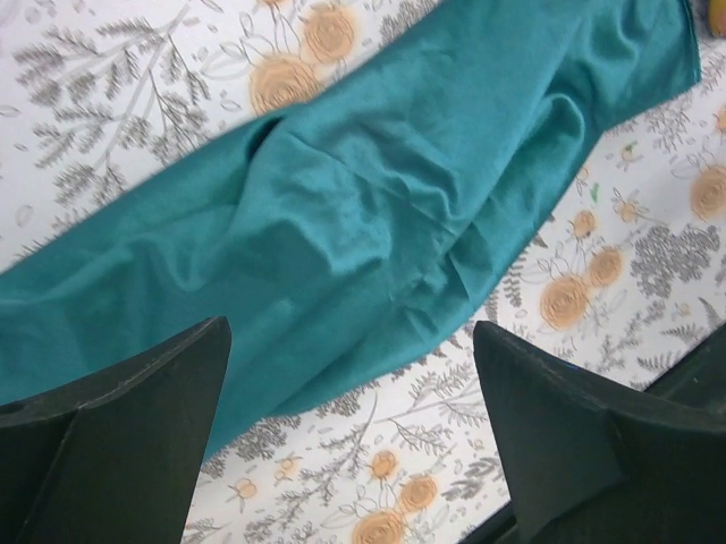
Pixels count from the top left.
Checking the point at column 652, row 45 against the point at column 68, row 309, the farther from the camera turns out to be the point at column 652, row 45.
Straight-line distance, the point at column 68, row 309 to the point at column 379, row 145: 181 mm.
In camera coordinates, the point at column 379, row 145 has a depth of 243 mm.
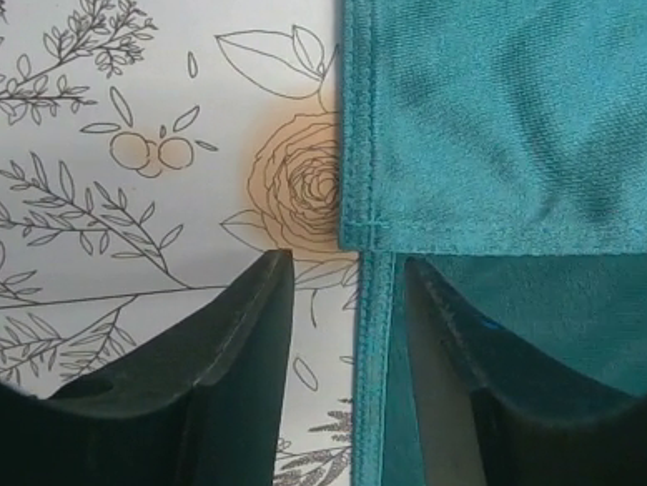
Checking the point at column 524, row 267 against the point at column 250, row 2, the farther from the camera turns out to be the point at column 524, row 267.
Straight-line distance, the point at column 180, row 85 to the point at column 112, row 20: 20 mm.
In camera coordinates, the point at column 564, row 157 has a depth of 164 mm.
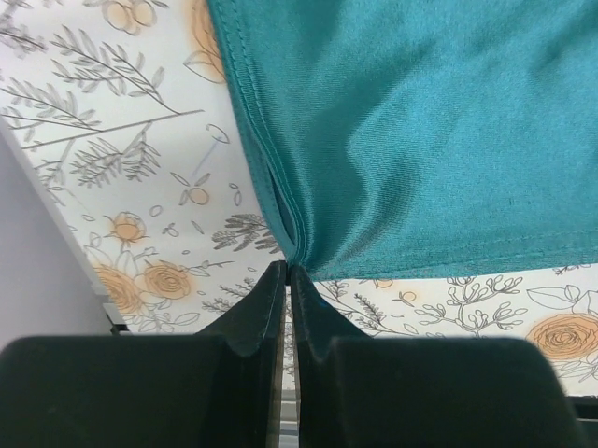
Checking the point at column 500, row 326 against the point at column 23, row 81, the farther from the camera turns out to be the point at column 500, row 326.
Straight-line distance, the point at column 361, row 306 to the point at column 500, row 326: 76 mm.
In camera coordinates, the point at column 525, row 250 has a depth of 163 mm.
